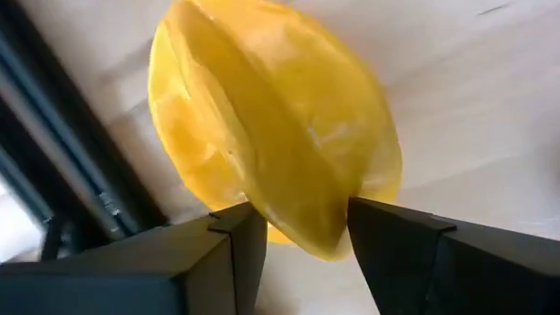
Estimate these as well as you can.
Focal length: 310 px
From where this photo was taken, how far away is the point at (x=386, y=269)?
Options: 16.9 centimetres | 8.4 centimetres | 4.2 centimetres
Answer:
8.4 centimetres
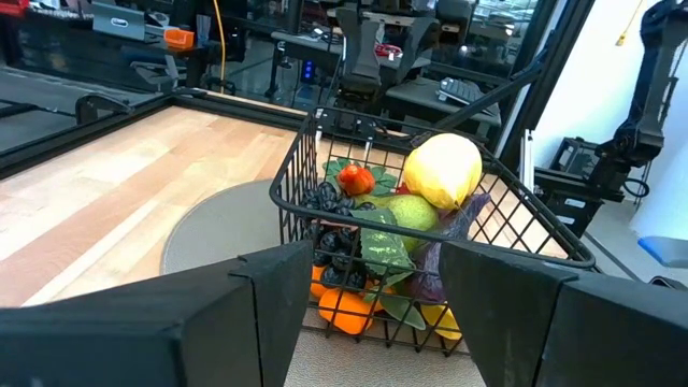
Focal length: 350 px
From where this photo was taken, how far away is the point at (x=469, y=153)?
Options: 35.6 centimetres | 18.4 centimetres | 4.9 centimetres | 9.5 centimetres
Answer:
35.6 centimetres
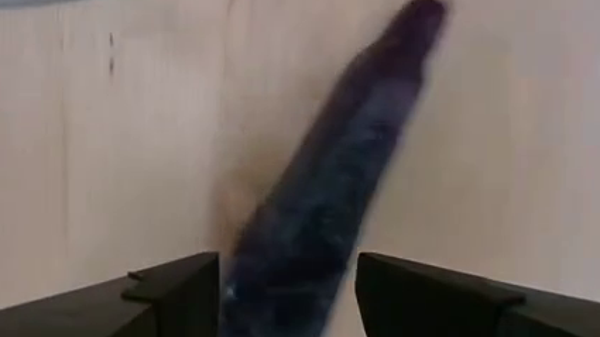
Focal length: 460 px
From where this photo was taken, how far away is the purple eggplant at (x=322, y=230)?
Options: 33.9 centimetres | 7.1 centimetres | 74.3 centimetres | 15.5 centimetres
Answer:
15.5 centimetres
